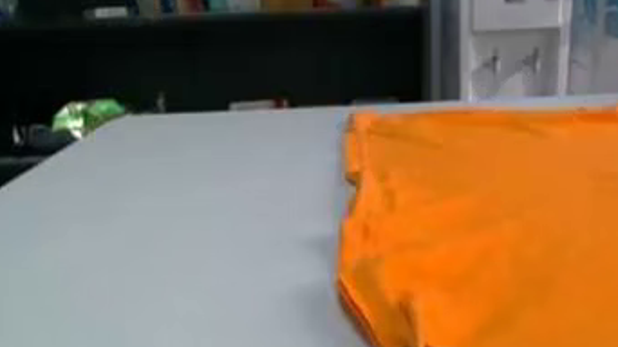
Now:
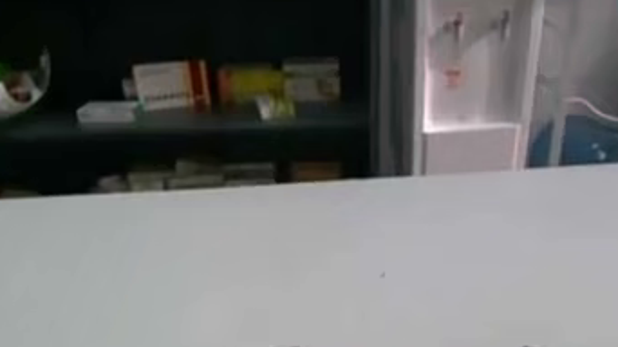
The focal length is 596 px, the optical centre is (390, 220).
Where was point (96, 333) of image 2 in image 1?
[253, 149]
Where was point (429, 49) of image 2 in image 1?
[471, 82]
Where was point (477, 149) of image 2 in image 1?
hidden
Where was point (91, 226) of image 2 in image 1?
[240, 122]
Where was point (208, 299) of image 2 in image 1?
[312, 139]
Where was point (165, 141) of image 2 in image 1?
hidden
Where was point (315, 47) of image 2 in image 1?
[378, 89]
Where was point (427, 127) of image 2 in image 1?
hidden
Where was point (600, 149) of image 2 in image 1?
out of view
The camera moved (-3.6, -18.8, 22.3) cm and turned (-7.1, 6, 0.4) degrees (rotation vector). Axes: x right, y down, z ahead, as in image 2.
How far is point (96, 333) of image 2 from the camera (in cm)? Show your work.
Same point in image 1: (253, 149)
Lens distortion: small
Without the rotation = (253, 149) rotated by (7.1, -6, -0.4) degrees = (180, 70)
Shift in y = 70 - 333 = -263 px
Pixels from centre = 70 - 220 = -150 px
Depth = (focal length · move down - pixels from centre · move ahead) / shift = (596 · (-18.8) - (-150) · 22.3) / (-263) = (-11204.8 - (-3345)) / (-263) = -7859.8 / (-263) = 29.9 cm
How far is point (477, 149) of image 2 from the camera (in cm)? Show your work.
Same point in image 1: hidden, so can't triangulate
Depth by eye ≈ 147.5 cm
